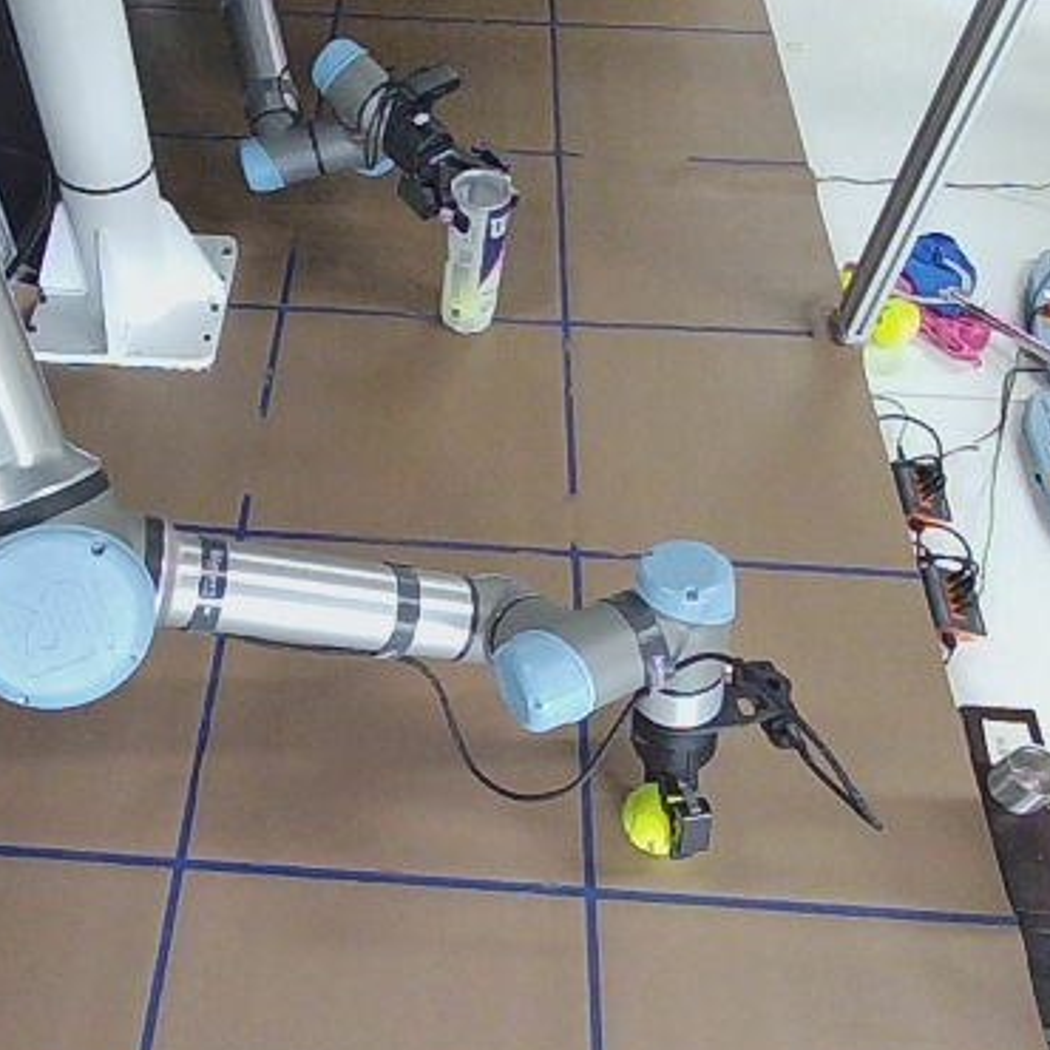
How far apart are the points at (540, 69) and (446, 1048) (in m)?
1.62
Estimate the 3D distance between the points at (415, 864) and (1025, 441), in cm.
107.5
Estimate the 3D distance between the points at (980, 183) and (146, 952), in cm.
185.8
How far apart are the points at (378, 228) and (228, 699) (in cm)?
82.1
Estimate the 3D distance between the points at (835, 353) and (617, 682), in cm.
86.4
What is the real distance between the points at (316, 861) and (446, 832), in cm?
13.2
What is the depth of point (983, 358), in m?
1.58
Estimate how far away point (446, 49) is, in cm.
187.6
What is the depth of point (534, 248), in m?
1.57
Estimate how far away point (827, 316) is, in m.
1.47
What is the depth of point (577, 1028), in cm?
93.5
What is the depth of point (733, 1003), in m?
0.95
